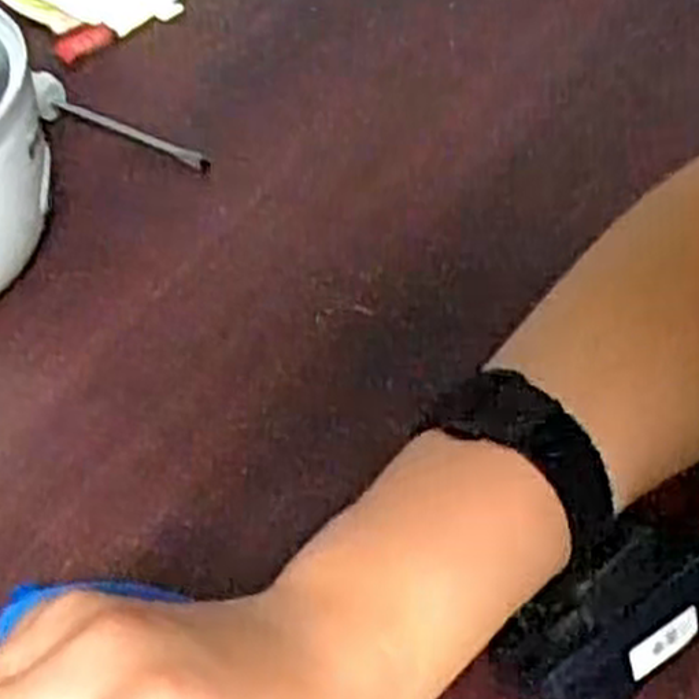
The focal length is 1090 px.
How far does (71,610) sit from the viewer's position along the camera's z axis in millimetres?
234

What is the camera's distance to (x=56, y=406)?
43.5 centimetres

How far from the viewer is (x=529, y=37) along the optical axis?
738 millimetres

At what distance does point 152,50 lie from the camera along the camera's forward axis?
63.4cm

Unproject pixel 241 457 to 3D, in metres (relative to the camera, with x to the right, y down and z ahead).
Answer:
(-0.041, 0.041, 0.410)

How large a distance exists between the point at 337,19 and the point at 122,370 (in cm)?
34.5

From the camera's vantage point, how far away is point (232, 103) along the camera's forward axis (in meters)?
0.653

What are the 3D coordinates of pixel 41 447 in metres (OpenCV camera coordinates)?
(-0.121, 0.038, 0.420)

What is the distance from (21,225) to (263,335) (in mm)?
114

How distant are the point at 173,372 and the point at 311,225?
0.104 meters

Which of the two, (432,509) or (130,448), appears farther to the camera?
(130,448)

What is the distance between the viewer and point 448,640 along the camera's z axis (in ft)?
0.920

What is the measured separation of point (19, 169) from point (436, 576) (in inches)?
10.42

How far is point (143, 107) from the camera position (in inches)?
24.27

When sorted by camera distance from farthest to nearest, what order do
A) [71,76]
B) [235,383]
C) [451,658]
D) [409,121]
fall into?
[409,121] → [71,76] → [235,383] → [451,658]

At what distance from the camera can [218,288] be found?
477 mm

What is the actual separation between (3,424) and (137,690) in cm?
24.0

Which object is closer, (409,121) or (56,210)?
(56,210)

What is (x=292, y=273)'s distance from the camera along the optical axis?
0.478m

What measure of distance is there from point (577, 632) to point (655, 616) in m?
0.024

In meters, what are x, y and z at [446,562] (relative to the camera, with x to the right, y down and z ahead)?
(0.026, 0.057, 0.289)

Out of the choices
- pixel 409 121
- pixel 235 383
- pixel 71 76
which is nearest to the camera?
pixel 235 383
